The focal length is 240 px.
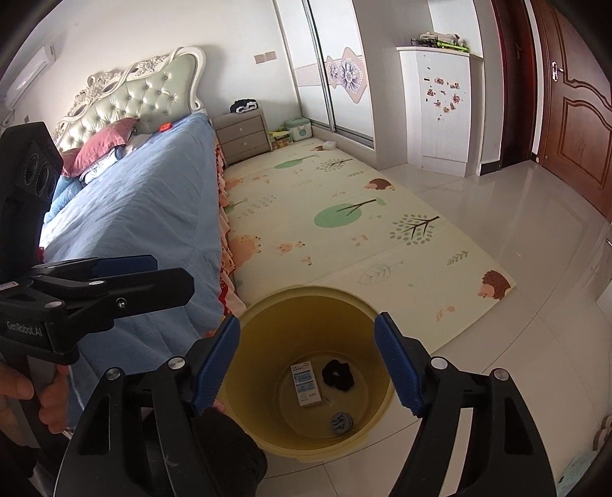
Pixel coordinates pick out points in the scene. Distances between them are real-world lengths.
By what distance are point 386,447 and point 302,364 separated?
0.299m

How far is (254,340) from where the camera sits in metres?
0.419

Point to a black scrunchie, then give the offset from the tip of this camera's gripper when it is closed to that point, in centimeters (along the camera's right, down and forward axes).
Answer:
[339, 375], offset (8.1, 24.7, 38.1)

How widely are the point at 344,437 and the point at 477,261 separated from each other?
0.704 metres

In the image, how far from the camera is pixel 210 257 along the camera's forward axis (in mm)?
498

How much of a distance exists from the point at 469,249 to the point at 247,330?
0.799 m

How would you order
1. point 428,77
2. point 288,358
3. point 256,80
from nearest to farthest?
point 288,358 < point 428,77 < point 256,80

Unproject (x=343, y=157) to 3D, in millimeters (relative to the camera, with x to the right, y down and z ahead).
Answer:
(256, -668, 1462)

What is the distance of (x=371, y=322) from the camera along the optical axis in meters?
0.356

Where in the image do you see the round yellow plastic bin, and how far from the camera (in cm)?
(267,338), 44.9 cm

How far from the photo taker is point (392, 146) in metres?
1.195

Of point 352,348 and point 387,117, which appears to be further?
point 387,117

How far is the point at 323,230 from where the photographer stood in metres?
0.937

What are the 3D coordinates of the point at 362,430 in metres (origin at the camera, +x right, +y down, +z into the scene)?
(0.073, 0.221, 0.233)

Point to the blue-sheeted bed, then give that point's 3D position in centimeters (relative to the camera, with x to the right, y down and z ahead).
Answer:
(153, 214), at (-24.3, -6.8, 31.7)

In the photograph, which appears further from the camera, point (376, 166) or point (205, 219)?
point (376, 166)

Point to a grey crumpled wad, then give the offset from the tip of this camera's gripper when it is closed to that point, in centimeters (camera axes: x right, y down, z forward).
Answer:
(340, 423), offset (7.7, 32.4, 28.5)

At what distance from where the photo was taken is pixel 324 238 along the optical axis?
901 millimetres

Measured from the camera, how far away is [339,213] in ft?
3.271

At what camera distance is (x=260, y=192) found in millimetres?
1287

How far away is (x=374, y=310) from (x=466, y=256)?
58.9 centimetres
